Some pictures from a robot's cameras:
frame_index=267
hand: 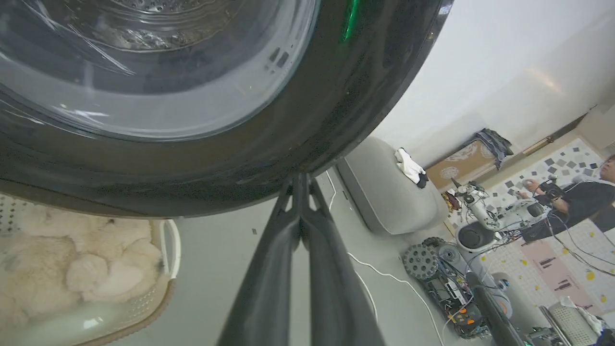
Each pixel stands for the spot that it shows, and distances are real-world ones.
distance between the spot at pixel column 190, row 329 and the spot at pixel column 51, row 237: 31.4 cm
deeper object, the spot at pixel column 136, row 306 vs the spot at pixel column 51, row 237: the spot at pixel column 136, row 306
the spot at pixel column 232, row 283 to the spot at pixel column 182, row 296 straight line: 12.7 cm
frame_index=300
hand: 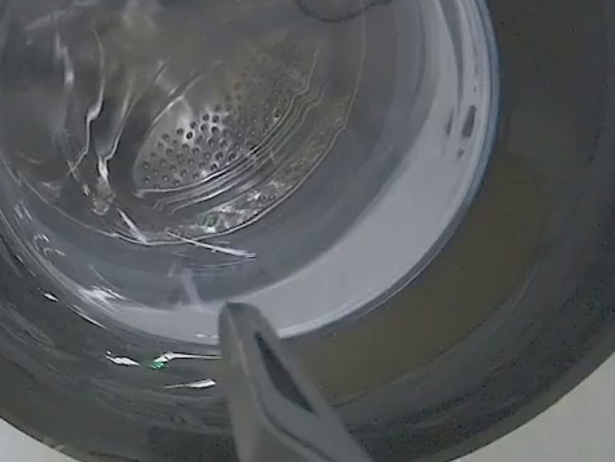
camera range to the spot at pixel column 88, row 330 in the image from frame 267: 32.8 cm
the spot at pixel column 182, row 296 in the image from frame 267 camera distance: 50.2 cm
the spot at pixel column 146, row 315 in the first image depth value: 34.9 cm
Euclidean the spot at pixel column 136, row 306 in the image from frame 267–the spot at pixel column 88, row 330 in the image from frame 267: 7.1 cm
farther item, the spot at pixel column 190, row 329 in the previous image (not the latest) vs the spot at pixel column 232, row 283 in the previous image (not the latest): the spot at pixel column 232, row 283 in the previous image (not the latest)
